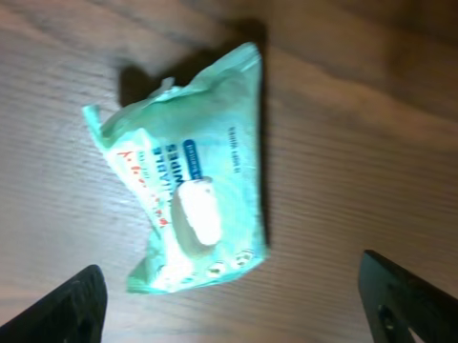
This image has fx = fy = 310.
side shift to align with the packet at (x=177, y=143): left by 0.7in
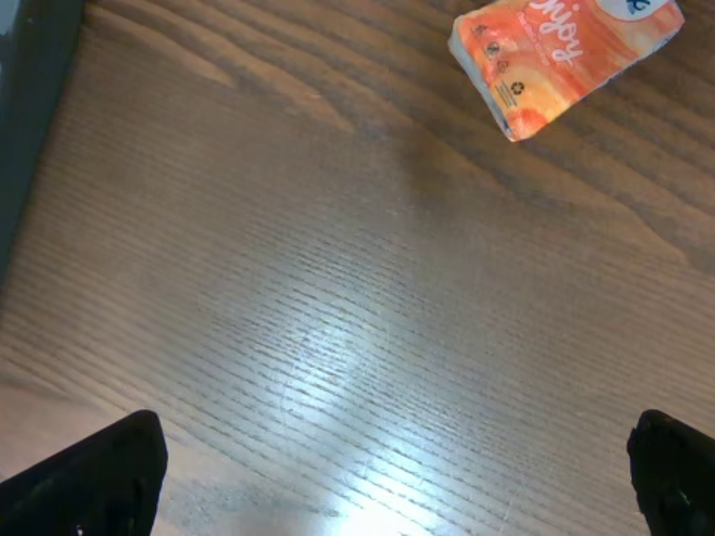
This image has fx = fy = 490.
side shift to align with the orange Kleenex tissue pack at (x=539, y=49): right by 2.2in
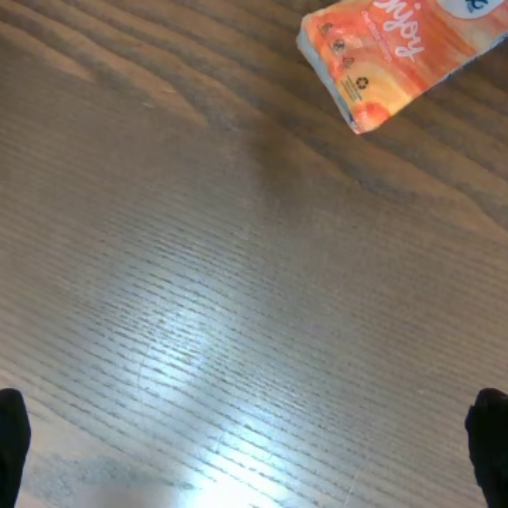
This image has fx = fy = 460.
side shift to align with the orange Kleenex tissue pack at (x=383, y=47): right by 2.2in
